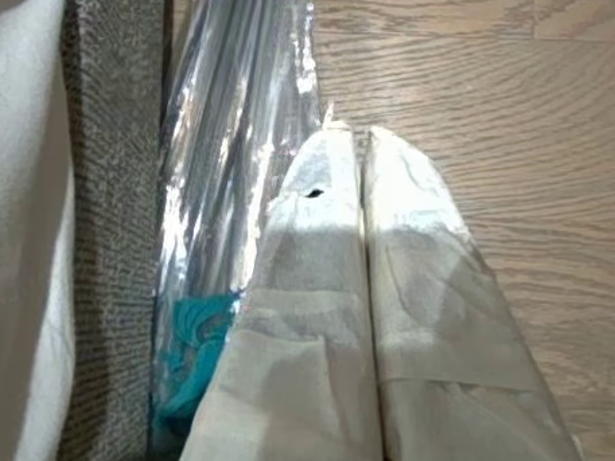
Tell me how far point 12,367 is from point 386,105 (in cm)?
44.9

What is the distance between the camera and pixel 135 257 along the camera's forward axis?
0.432 metres

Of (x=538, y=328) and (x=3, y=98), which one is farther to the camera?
(x=538, y=328)

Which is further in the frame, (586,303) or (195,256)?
(586,303)

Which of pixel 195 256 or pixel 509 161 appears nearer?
pixel 195 256

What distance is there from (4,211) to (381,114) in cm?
45.6

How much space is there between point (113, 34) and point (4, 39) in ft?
0.419

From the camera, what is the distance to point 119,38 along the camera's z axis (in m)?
0.377

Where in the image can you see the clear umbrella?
(245, 38)

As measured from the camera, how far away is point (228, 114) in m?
0.589

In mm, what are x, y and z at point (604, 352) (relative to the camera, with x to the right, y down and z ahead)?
(212, 87, 634)

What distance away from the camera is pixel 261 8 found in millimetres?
609

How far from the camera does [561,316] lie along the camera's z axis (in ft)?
2.083

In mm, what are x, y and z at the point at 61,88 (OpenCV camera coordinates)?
(-81, -47, 283)

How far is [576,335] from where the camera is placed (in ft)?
2.081

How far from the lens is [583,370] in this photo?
2.077 ft

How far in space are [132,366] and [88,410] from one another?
0.284ft

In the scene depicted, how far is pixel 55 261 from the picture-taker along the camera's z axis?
27.2cm
